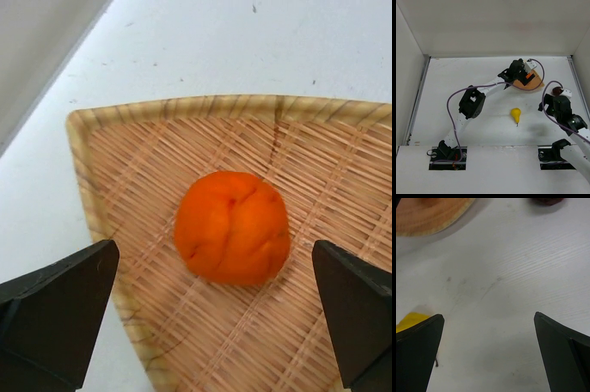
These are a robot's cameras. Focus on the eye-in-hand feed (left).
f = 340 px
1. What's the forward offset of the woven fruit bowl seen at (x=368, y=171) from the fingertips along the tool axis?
The fingertips would draw level with the woven fruit bowl seen at (x=368, y=171) after a forward move of 6.8 centimetres.
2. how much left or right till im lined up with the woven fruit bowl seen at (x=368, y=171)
The lateral offset of the woven fruit bowl seen at (x=368, y=171) from the gripper fingertips is 9.4 centimetres to the right.
